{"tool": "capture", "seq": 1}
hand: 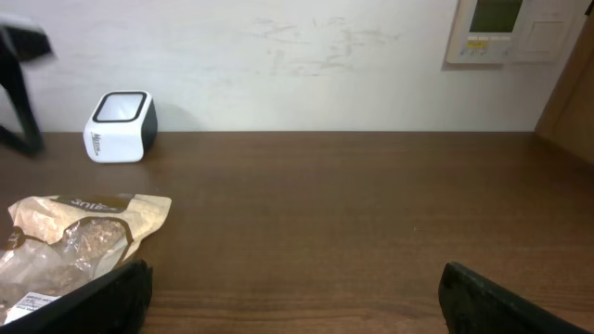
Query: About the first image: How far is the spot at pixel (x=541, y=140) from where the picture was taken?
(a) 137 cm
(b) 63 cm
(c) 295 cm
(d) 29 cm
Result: b
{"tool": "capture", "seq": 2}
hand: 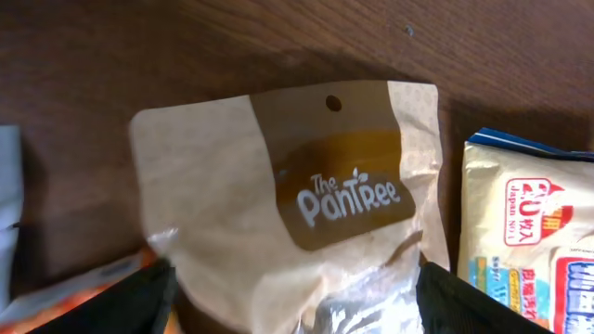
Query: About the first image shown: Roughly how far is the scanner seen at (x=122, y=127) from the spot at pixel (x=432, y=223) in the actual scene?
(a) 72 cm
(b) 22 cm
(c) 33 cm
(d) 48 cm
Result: d
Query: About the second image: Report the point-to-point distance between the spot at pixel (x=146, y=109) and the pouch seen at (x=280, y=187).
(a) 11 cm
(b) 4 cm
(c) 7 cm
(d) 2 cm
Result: c
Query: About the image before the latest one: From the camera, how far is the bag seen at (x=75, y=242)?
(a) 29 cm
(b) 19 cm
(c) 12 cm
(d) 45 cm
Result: a
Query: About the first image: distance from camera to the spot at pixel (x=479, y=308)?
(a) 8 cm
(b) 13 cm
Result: a
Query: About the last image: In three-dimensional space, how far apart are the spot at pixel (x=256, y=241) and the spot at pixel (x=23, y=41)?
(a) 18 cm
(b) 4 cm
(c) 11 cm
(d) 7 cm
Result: c
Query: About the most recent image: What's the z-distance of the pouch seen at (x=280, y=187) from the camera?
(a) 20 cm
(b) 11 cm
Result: b
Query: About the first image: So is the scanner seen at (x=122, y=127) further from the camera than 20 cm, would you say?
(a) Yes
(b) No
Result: a
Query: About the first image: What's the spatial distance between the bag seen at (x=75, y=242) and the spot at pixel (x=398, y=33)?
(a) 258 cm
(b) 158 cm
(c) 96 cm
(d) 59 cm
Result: d
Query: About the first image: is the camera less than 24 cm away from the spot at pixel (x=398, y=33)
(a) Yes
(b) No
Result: b
